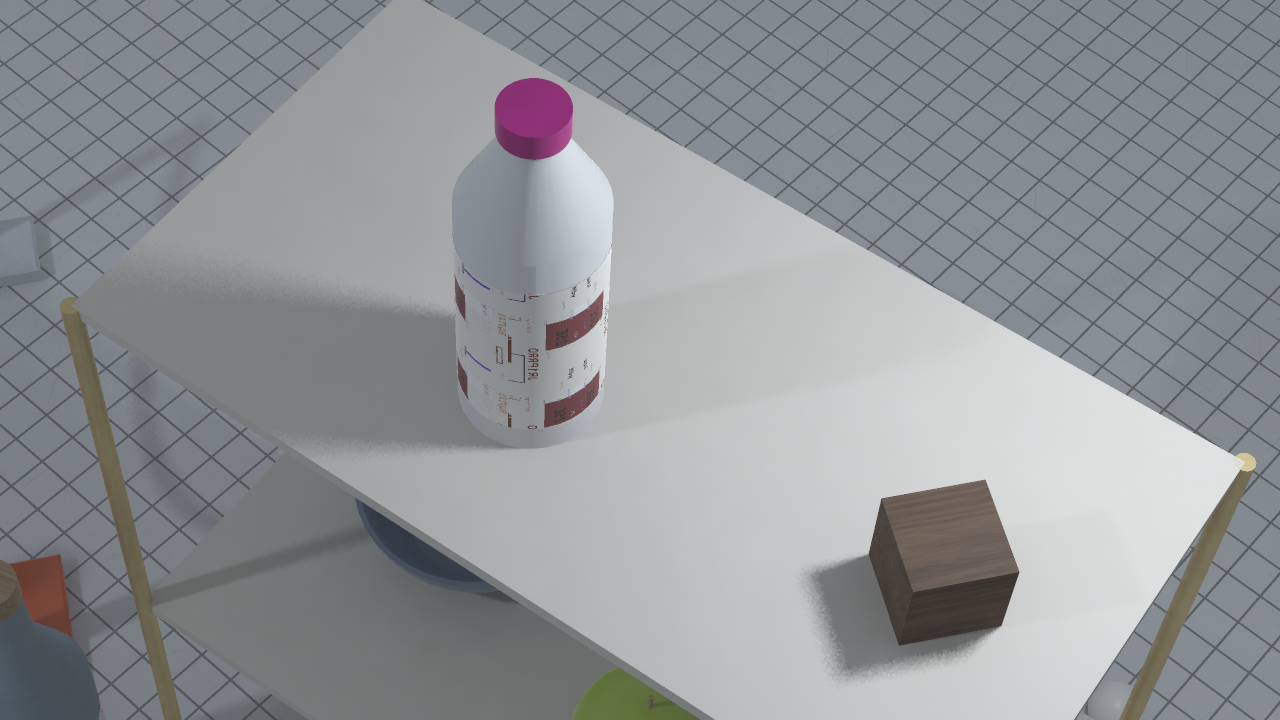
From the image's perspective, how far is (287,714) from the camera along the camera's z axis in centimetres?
159.7

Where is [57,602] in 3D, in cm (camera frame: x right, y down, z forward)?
(-38.4, 16.0, 162.9)

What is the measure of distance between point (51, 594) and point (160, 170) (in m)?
0.38

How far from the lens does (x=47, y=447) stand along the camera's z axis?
1715 mm

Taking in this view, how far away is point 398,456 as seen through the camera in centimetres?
107.4

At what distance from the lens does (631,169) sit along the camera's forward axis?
46.14 inches

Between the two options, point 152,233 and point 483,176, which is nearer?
point 483,176

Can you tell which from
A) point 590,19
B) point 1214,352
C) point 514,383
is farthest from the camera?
point 590,19

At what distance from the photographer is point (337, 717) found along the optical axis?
1299mm

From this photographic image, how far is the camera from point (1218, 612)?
1.68m

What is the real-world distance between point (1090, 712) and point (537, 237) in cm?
77.5

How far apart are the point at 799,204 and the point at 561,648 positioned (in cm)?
62.5

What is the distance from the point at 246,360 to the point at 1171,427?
41.3 cm

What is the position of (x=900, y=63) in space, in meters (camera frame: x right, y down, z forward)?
(0.206, -0.234, 1.953)

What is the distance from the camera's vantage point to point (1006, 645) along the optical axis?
1.03 metres

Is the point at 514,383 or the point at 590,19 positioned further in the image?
the point at 590,19

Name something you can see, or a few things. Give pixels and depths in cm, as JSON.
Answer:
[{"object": "bottle", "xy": [531, 274], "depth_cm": 97.6}]

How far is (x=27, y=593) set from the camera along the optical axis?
5.353 feet
